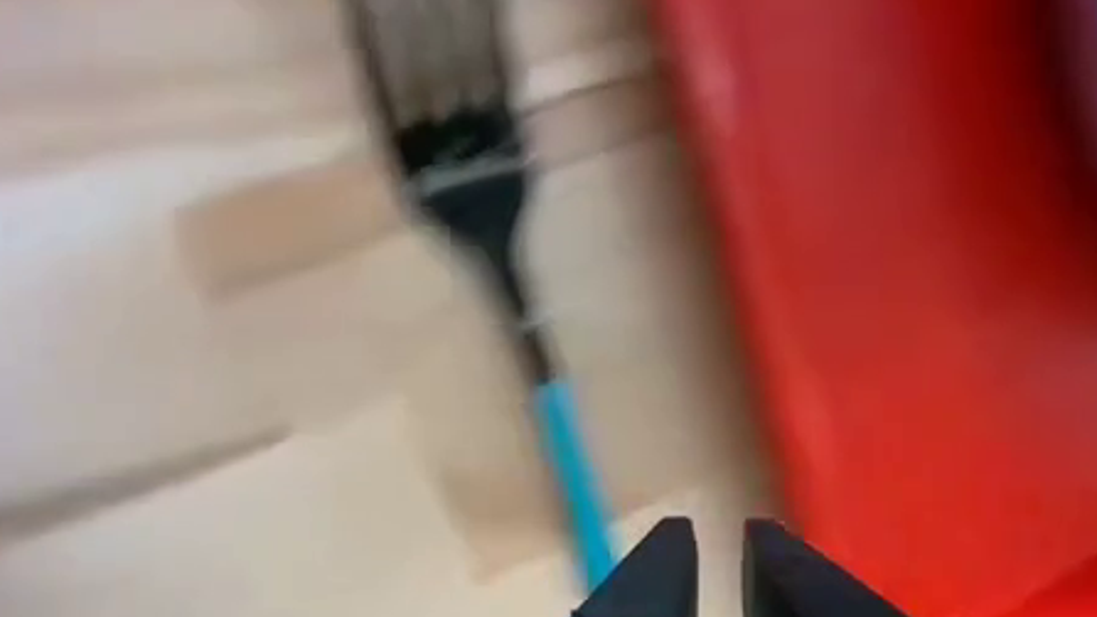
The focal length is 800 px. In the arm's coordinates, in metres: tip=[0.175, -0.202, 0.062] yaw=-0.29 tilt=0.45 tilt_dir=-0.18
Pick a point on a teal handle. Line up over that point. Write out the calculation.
Teal handle: pixel (557, 401)
Where the gripper would land: (556, 418)
Error right in the image ≈ 0.001 m
Error up in the image ≈ 0.004 m
Image right, in the arm's axes = (cos(yaw), sin(yaw)) = (cos(-0.29), sin(-0.29)) = (0.958, -0.286)
Image up, in the arm's axes = (-sin(yaw), cos(yaw)) = (0.286, 0.958)
Move = error right × image right + error up × image up = 0.001 × (0.958, -0.286) + 0.004 × (0.286, 0.958) = (0.002, 0.004) m
New position = tip + move = (0.175, -0.202) + (0.002, 0.004) = (0.177, -0.198) m
Length of the move = √(0.002² + 0.004²) = 0.004 m
Lined up before moving (within 0.02 m)? 0.004 < 0.02, so yes
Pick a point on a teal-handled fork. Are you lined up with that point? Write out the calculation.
Teal-handled fork: pixel (419, 11)
Where the gripper would land: (556, 418)
Error right in the image ≈ -0.022 m
Error up in the image ≈ 0.079 m
Image right, in the arm's axes = (cos(yaw), sin(yaw)) = (cos(-0.29), sin(-0.29)) = (0.958, -0.286)
Image up, in the arm's axes = (-sin(yaw), cos(yaw)) = (0.286, 0.958)
Move = error right × image right + error up × image up = -0.022 × (0.958, -0.286) + 0.079 × (0.286, 0.958) = (0.002, 0.082) m
New position = tip + move = (0.175, -0.202) + (0.002, 0.082) = (0.177, -0.120) m
Length of the move = √(0.002² + 0.082²) = 0.082 m
Lined up (within 0.02 m)? 0.082 ≥ 0.02, so no
